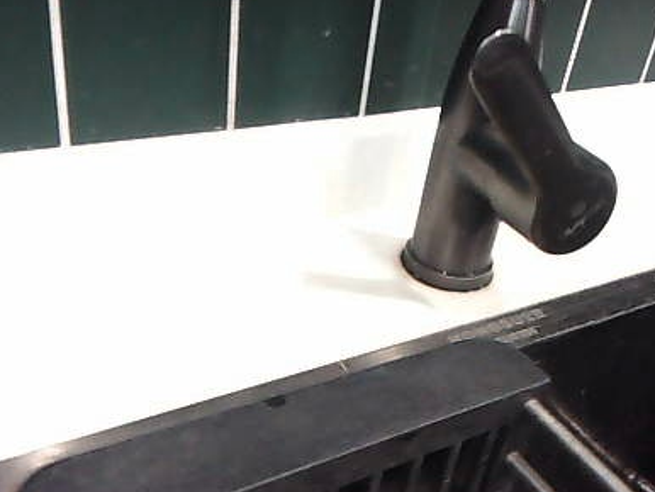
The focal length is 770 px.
how far is it the point at column 608, row 462 to the point at column 228, row 487
1) 12.2 inches
2) 5.8 inches
2
Depth of the point at column 608, row 462 minus depth of the point at column 228, row 487?
1) 3.2 inches
2) 2.3 inches
3) 1.6 inches
3
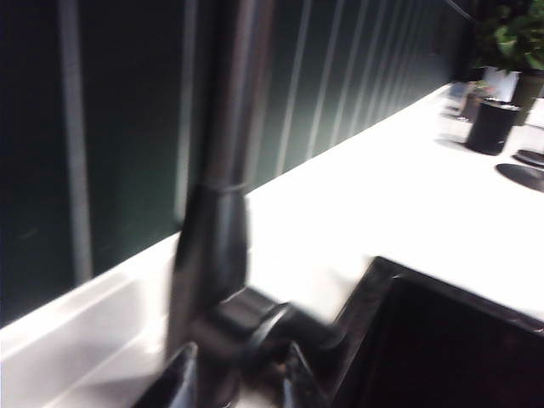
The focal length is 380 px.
how far is it the point at column 255, row 251 to the point at column 86, row 201
1) 16.6 inches
2) 8.0 inches
2
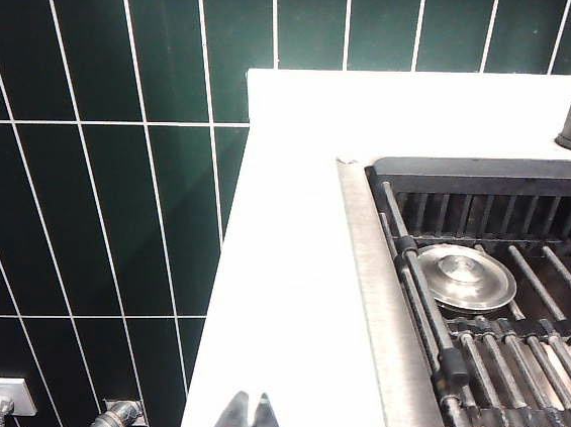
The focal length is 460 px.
how far is it the point at column 87, row 423 to the point at column 129, row 387
1) 8.9 inches
2) 4.8 inches
2
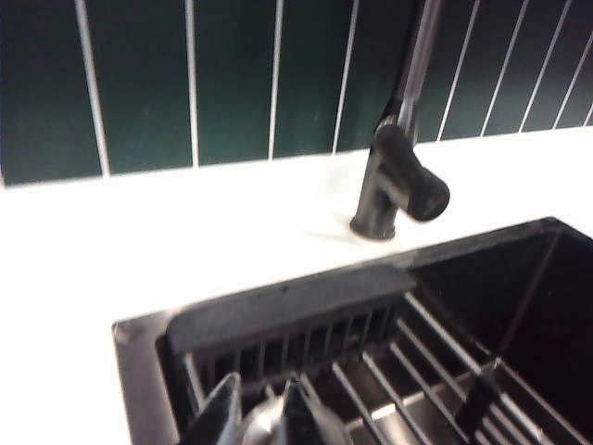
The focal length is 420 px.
how far is it the point at column 359, row 218 to the point at column 256, row 311
1) 3.0 inches
2) 6.5 inches
3) 1.4 inches
2
